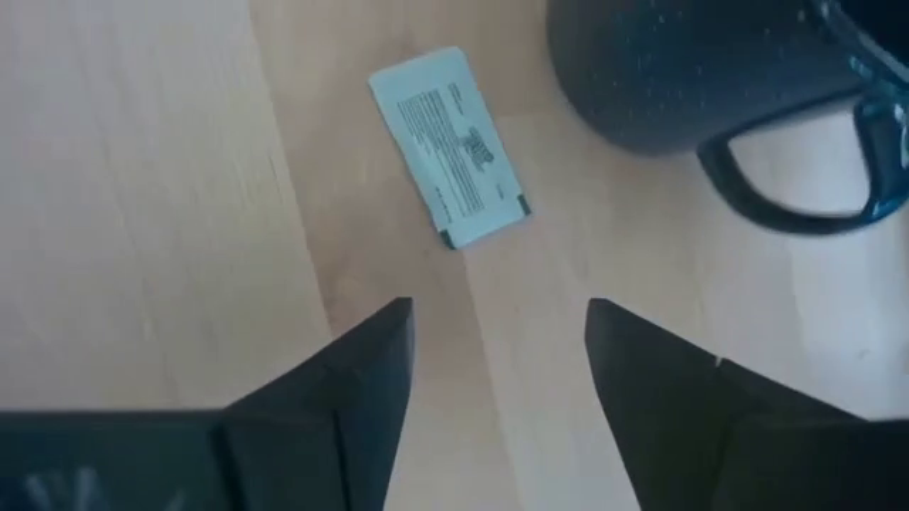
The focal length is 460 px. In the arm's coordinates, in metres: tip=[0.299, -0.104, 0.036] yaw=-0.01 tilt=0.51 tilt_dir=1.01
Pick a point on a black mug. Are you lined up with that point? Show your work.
Black mug: pixel (682, 71)
Spot straight below the gripper: (446, 319)
Gap right in the image ≈ 0.052 m
Gap up in the image ≈ 0.070 m
Image right, in the arm's axes = (cos(yaw), sin(yaw)) = (cos(-0.01), sin(-0.01)) = (1.000, -0.010)
Image up, in the arm's axes = (-sin(yaw), cos(yaw)) = (0.010, 1.000)
Move = gap right × image right + gap up × image up = 0.052 × (1.000, -0.010) + 0.070 × (0.010, 1.000) = (0.053, 0.069) m
Target = tip + move = (0.299, -0.104) + (0.053, 0.069) = (0.352, -0.035) m
Length of the move = √(0.053² + 0.069²) = 0.087 m
Lined up (within 0.02 m)? 0.087 ≥ 0.02, so no
